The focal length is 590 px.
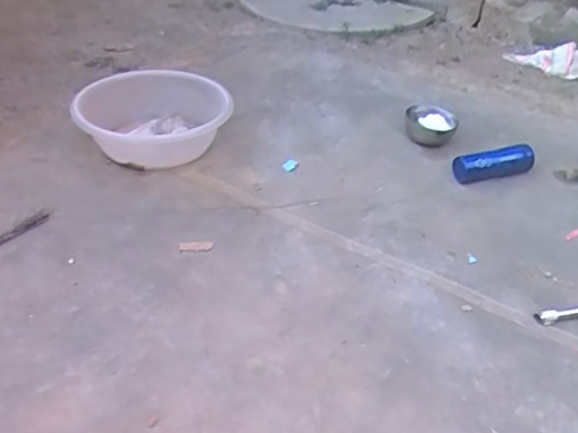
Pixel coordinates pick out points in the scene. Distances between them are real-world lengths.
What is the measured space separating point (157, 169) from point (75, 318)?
0.46 meters

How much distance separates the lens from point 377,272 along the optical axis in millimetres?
1018

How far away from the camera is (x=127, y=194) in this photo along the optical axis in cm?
119.9

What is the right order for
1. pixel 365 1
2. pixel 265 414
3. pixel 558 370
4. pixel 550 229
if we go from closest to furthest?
pixel 265 414 < pixel 558 370 < pixel 550 229 < pixel 365 1

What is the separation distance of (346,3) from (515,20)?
57.2cm

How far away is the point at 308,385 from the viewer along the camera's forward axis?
2.681 feet

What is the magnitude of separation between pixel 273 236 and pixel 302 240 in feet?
0.18

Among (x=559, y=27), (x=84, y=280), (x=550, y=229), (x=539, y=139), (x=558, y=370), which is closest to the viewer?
(x=558, y=370)

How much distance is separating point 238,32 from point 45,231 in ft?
3.40

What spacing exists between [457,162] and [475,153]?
47 mm

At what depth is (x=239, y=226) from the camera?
3.603ft

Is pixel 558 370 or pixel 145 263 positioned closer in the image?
pixel 558 370

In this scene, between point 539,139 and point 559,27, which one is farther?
point 559,27

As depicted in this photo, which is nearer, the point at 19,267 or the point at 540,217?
the point at 19,267

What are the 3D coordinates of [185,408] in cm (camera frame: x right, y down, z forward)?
(-13.8, 25.5, 78.2)

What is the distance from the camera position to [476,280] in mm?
1014

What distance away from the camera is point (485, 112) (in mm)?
1498

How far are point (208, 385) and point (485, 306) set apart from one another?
468 mm

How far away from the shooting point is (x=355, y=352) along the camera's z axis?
87.2 cm

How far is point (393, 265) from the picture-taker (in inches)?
40.55

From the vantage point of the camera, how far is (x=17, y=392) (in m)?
0.81

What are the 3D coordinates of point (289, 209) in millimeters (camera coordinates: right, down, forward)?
(1, -14, 1161)

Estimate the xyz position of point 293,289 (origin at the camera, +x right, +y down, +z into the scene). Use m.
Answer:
(0.007, 0.120, 0.971)
